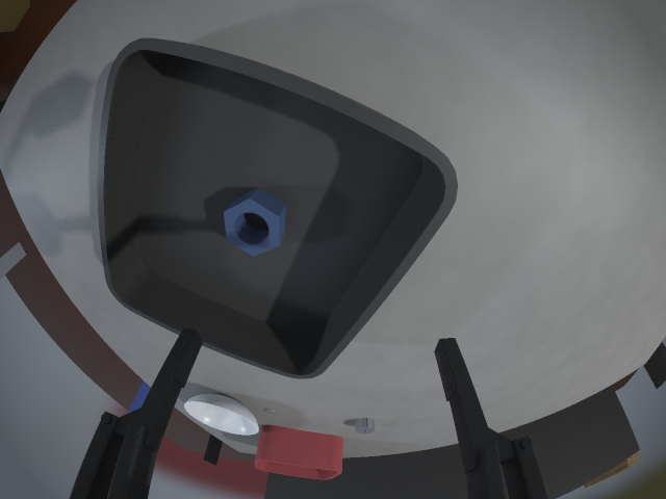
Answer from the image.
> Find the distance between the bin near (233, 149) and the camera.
6.7 in
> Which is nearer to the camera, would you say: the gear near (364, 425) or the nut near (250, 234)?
the nut
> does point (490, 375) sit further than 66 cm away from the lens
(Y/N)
N
